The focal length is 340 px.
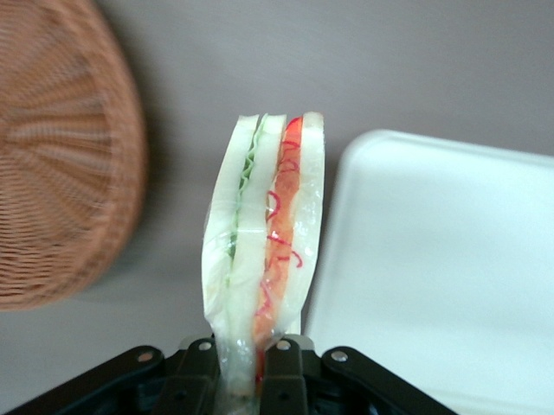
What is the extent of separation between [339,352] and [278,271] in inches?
1.37

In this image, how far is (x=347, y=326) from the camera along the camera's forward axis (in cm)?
32.8

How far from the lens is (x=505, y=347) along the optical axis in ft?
1.065

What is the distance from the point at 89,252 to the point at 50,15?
18.1 centimetres

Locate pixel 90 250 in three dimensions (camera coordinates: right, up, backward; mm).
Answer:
(-156, -32, -276)

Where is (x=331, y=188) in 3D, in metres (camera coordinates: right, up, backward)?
(0.045, 0.020, -0.290)

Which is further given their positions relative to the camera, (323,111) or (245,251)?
(323,111)

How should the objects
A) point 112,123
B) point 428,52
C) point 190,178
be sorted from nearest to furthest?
point 112,123 < point 428,52 < point 190,178

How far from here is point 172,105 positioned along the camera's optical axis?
275 mm

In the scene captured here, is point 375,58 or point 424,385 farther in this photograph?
point 424,385

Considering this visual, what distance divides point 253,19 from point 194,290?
0.798 ft

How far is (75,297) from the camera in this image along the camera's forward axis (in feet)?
1.109

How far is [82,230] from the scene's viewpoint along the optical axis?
29.5 cm

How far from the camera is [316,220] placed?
14.0 cm

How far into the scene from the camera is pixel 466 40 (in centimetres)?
25.1

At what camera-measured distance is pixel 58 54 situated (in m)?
0.255

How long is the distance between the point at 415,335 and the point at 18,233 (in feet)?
1.260

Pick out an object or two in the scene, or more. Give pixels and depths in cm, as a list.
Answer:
- sandwich (264, 251): 12.7 cm
- reddish-brown wicker basket (61, 156): 27.8 cm
- cream tray (432, 269): 30.6 cm
